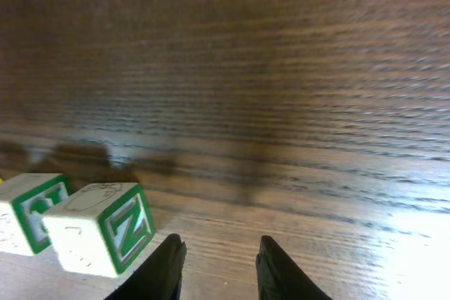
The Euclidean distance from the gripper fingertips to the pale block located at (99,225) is 1.8 inches.
